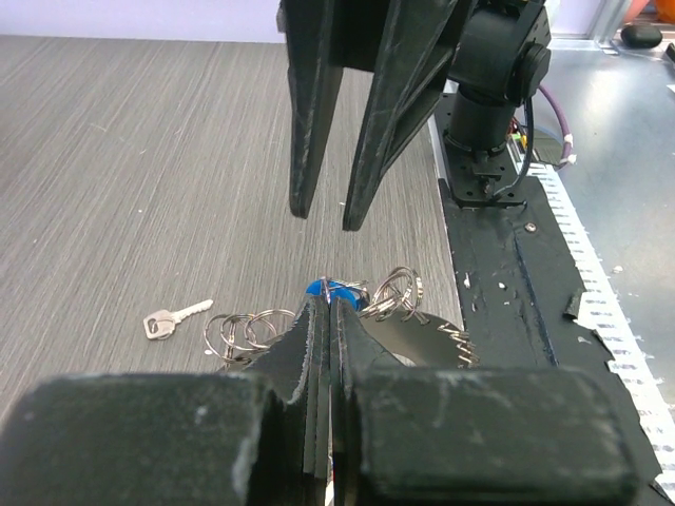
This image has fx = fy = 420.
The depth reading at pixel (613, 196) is 41 cm.
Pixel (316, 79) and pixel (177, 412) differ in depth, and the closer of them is pixel (177, 412).
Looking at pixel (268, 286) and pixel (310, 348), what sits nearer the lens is pixel (310, 348).
